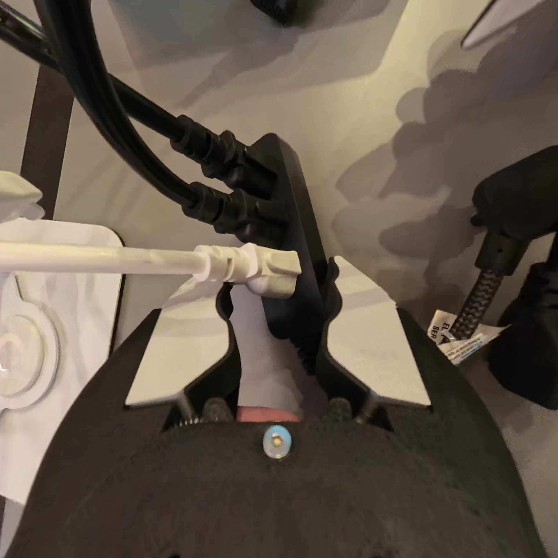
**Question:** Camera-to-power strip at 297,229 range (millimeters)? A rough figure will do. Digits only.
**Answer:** 126

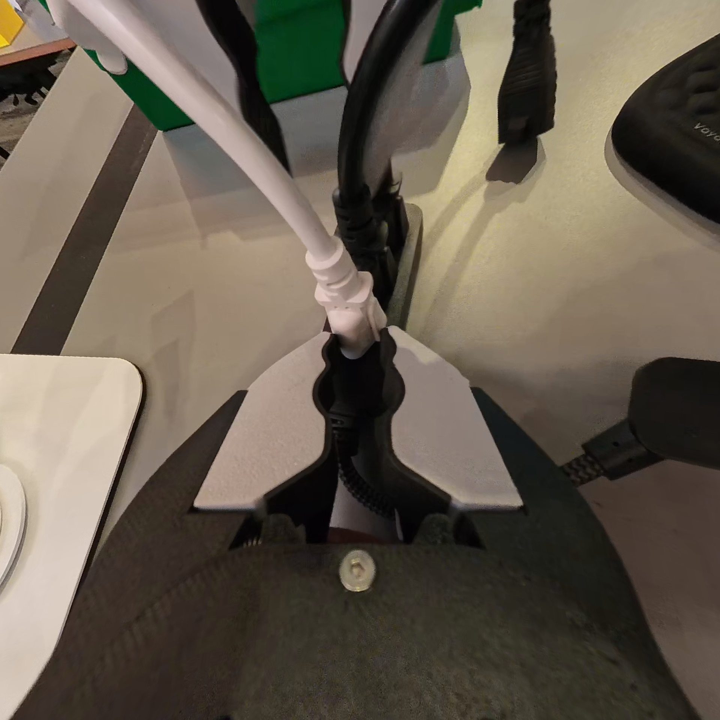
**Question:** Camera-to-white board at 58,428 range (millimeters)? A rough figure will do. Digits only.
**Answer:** 187

